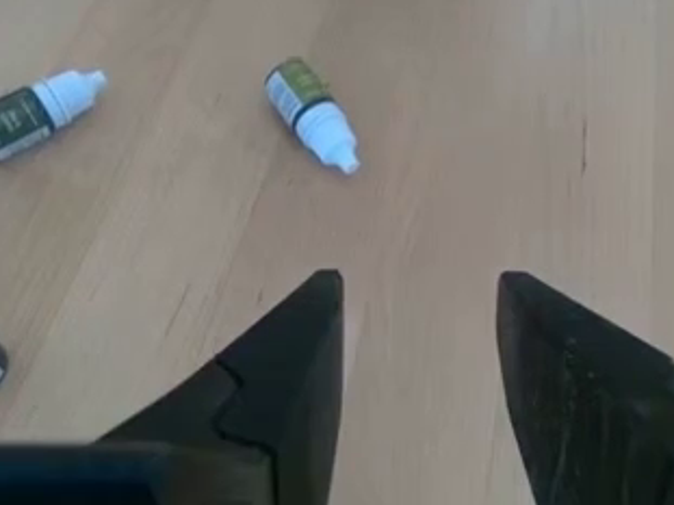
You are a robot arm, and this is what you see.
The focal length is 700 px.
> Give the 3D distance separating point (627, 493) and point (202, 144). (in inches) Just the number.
8.3
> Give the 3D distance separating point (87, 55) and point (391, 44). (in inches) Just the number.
4.7
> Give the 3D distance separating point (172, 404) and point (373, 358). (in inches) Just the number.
6.1
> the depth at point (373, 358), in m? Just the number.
0.220
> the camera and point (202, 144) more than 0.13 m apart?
Yes.
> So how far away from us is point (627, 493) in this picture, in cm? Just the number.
7.0
